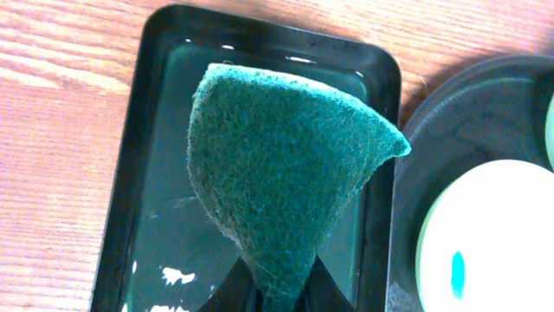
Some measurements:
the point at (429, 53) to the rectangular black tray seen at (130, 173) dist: 280mm
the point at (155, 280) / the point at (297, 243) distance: 179mm
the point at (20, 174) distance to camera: 197mm
